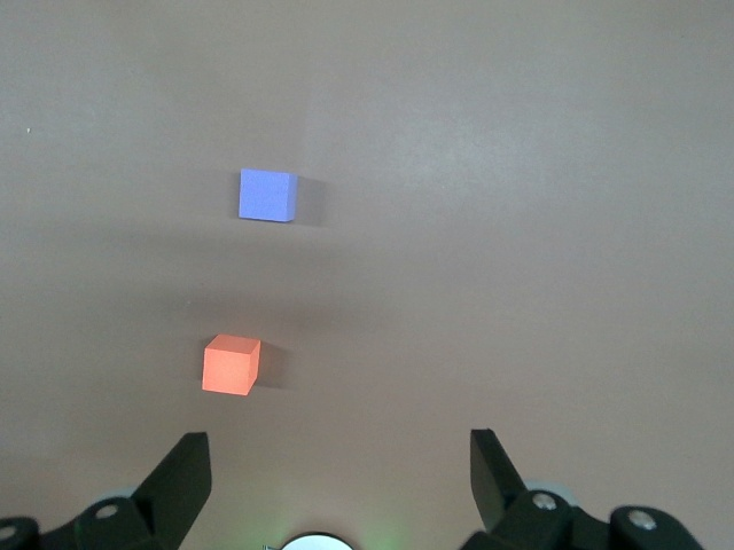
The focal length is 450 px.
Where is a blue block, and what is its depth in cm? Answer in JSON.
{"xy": [266, 191], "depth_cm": 55.2}
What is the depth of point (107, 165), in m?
0.605
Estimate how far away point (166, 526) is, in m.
0.118
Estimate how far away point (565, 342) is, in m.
0.643
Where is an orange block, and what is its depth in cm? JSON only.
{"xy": [231, 355], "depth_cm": 59.8}
